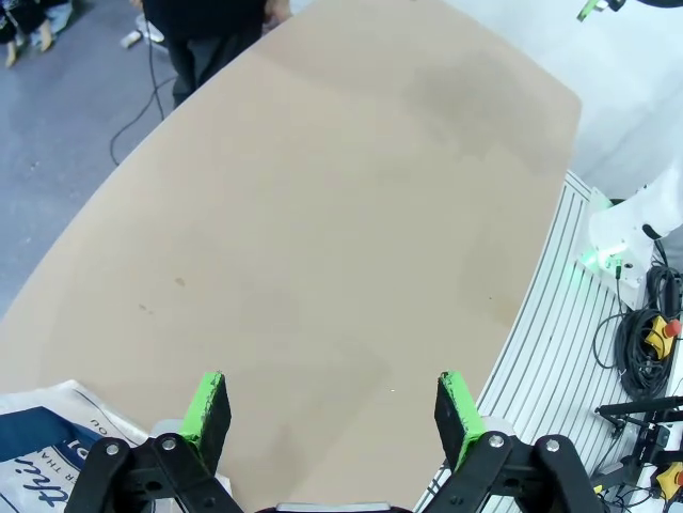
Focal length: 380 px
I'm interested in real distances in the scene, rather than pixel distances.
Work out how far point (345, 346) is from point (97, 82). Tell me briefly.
Just about 207.9 centimetres.
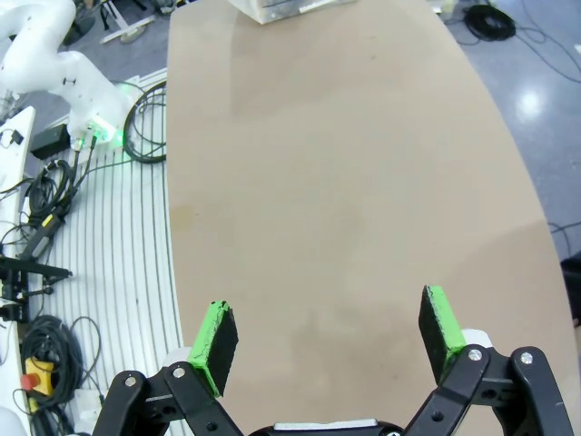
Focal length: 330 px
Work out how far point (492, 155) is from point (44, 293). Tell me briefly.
Just about 95.0 centimetres.
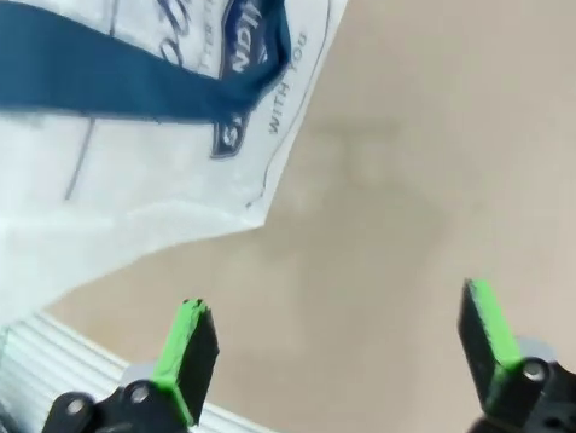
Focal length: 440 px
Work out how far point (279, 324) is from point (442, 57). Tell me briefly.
Just about 30.9 centimetres.
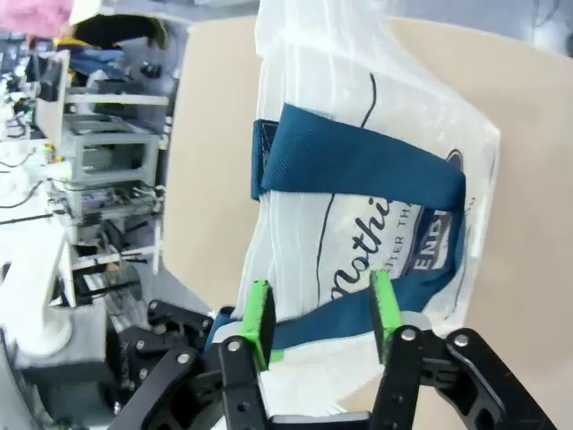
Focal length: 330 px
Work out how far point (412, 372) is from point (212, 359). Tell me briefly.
Just about 6.1 centimetres.
